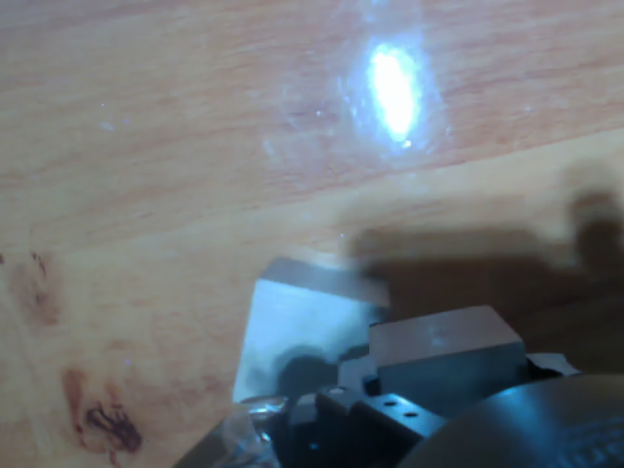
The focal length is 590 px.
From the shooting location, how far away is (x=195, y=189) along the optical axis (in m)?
0.317

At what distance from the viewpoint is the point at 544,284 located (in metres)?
0.302

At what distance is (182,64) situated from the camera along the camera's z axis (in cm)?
31.1

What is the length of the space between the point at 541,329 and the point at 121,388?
23.0 centimetres

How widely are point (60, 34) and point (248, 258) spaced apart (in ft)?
0.496

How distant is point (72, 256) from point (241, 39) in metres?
0.147

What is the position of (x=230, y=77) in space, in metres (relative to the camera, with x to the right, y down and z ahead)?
(-0.042, -0.081, 0.309)

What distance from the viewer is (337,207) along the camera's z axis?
310mm

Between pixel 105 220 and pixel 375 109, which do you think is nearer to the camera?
pixel 375 109

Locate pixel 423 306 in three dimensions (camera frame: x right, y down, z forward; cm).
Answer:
(5.9, 3.8, 31.0)

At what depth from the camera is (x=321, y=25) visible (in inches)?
11.87

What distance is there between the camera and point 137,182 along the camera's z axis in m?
0.319

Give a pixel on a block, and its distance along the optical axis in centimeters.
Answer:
[299, 345], 25.7 centimeters

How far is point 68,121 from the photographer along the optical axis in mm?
320

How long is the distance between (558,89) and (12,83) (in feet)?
0.928

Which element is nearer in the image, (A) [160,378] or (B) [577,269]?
(B) [577,269]

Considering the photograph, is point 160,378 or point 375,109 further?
point 160,378

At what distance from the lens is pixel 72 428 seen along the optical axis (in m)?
0.337
